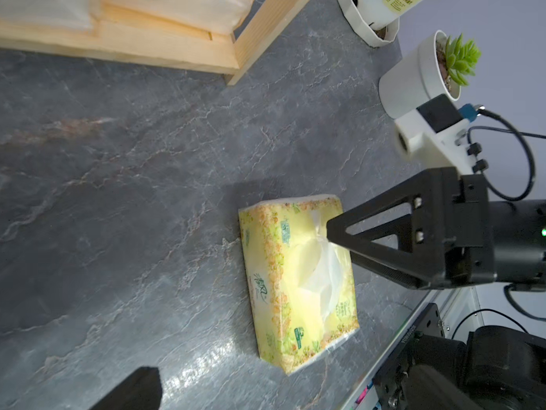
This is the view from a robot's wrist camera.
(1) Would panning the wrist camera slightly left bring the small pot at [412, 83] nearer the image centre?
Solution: no
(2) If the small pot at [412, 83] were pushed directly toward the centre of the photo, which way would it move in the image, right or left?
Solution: left
